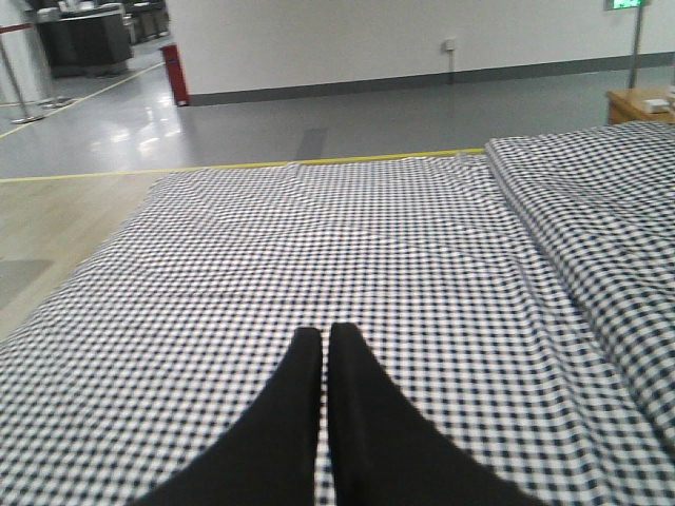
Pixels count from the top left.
Q1. If I'm looking through this camera, how far away is point [506, 295]?
A1. 890 mm.

Q2. Would you say point [150, 222] is behind point [191, 337], depth-wise, from the camera's view? (yes/no)
A2. Yes.

Q3. Is it point [29, 277] or point [57, 333] that's farther from the camera?
A3. Point [29, 277].

Q4. Guess how far point [204, 200] is from the lens.
A4. 1446 mm.

Q5. depth from camera for point [133, 337]
A5. 890 mm.

